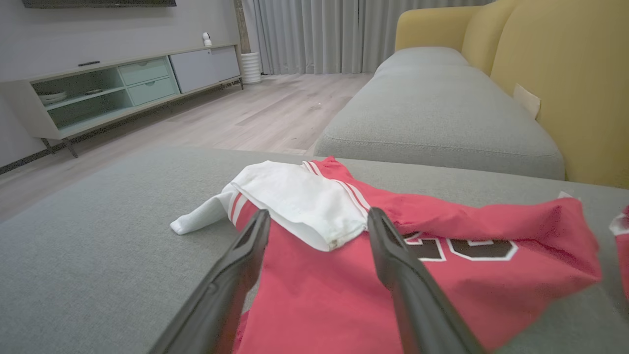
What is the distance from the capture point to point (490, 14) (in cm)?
130.8

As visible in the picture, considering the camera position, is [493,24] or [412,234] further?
[493,24]

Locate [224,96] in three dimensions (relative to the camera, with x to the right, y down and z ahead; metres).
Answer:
(-1.015, -1.128, 2.705)

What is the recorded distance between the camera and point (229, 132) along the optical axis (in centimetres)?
170.8

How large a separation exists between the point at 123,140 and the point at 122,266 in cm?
198.5

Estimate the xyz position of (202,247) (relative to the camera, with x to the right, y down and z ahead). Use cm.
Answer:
(-11.8, 5.3, 25.4)

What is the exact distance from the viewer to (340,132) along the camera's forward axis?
2.055ft

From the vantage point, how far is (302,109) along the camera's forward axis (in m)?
2.041

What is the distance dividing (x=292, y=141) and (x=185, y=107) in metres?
1.621

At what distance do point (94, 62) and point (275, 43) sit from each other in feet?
8.048

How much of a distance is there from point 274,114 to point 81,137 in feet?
4.944

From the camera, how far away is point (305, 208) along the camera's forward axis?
0.721ft

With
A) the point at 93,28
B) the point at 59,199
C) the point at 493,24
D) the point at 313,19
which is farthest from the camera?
the point at 313,19

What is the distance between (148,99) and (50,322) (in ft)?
7.402

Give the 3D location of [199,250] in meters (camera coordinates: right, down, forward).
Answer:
(-0.121, 0.056, 0.252)

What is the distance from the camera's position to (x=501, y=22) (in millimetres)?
1157

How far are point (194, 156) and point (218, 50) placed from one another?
2.606 metres

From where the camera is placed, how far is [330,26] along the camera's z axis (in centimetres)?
322.9

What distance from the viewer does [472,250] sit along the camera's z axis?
174 millimetres

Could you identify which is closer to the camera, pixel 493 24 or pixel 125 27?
pixel 493 24

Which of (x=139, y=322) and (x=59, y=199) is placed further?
(x=59, y=199)

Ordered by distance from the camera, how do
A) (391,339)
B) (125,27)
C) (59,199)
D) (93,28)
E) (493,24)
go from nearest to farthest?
(391,339)
(59,199)
(493,24)
(93,28)
(125,27)

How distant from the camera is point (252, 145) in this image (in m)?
1.487
